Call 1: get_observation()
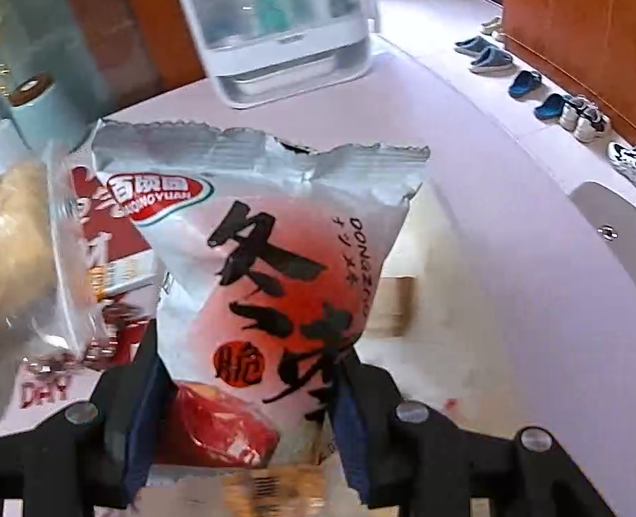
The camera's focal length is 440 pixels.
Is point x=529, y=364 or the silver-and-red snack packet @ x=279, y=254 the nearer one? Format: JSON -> {"result": "silver-and-red snack packet @ x=279, y=254"}
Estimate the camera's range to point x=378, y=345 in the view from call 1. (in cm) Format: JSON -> {"result_cm": 36.8}
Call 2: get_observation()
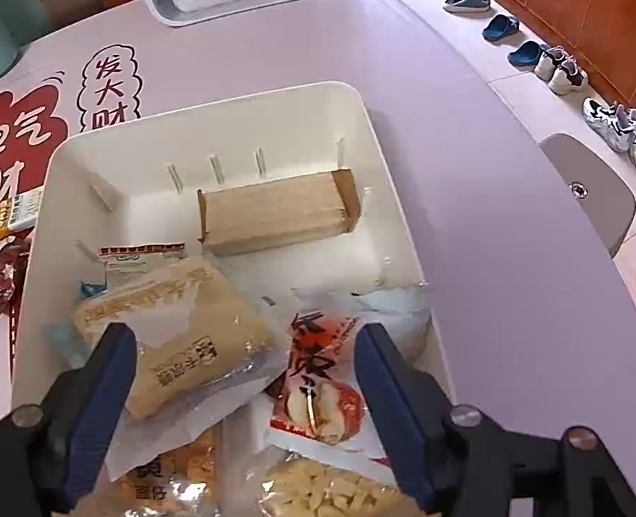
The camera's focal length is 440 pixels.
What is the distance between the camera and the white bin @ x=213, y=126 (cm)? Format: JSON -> {"result_cm": 31.6}
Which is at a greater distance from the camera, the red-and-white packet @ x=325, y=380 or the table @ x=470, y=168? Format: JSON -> {"result": "table"}
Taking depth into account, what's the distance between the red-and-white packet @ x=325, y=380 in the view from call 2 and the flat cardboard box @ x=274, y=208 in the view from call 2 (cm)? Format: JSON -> {"result_cm": 17.0}
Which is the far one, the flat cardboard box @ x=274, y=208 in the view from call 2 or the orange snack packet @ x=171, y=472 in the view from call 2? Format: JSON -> {"result": "flat cardboard box"}
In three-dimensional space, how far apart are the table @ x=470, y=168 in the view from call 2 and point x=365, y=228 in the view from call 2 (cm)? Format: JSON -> {"result_cm": 12.1}
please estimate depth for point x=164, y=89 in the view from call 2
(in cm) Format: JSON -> {"result_cm": 44.5}
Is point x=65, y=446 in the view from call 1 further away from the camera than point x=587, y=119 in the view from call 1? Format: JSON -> {"result": false}
